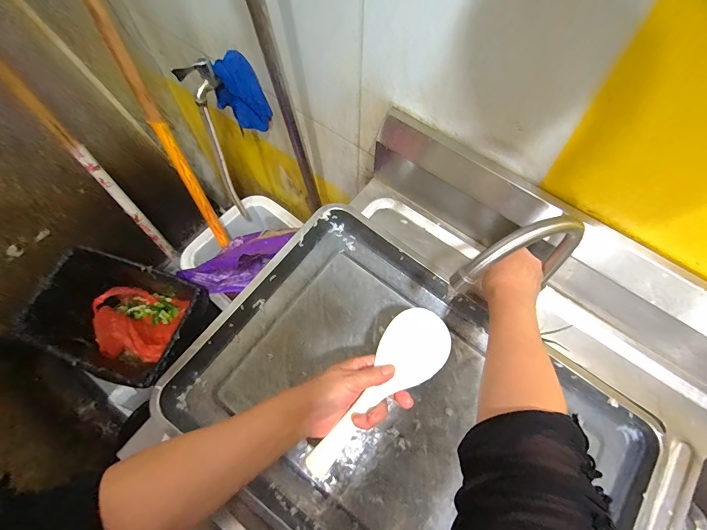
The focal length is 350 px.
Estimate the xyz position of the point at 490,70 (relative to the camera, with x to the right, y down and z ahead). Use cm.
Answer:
(15.9, -22.4, 40.4)

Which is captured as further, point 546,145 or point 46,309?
point 46,309

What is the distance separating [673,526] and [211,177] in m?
1.50

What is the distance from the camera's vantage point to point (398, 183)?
632 mm

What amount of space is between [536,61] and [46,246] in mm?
1283

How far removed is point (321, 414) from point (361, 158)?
0.51 metres

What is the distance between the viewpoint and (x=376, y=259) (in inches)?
22.45

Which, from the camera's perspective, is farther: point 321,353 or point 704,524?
point 704,524

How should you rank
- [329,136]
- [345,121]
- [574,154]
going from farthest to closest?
[329,136] → [345,121] → [574,154]

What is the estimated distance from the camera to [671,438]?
46.1 centimetres

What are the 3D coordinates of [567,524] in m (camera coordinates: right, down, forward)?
(0.131, 0.159, 0.204)

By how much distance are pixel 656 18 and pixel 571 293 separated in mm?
358

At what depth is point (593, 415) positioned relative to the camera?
1.627 feet

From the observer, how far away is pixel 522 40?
0.36m

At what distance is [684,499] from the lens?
1.414ft

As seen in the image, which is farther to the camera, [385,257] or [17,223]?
[17,223]

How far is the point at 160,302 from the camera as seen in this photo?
1.11 metres

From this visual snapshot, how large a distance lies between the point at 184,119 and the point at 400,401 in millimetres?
1164

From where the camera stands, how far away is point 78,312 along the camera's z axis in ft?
3.37

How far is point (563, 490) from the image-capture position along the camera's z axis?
0.723ft

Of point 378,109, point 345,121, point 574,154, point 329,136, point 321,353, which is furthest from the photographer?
point 329,136

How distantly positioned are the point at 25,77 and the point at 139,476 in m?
1.03

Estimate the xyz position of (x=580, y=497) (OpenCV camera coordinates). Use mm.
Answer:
(149, 152, 219)
